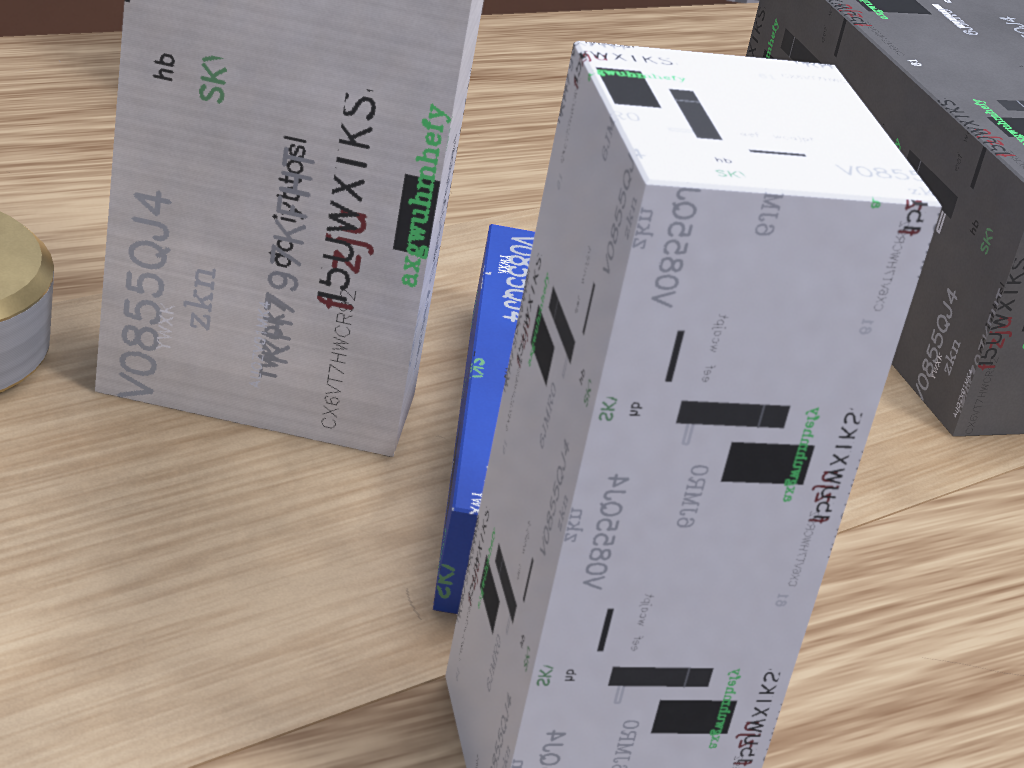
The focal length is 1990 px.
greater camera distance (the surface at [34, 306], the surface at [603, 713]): the surface at [34, 306]
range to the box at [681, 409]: 43 cm
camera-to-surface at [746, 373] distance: 42 cm
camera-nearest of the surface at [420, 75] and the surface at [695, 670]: the surface at [695, 670]
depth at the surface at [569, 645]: 46 cm
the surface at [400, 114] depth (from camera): 57 cm
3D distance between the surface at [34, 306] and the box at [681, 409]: 27 cm
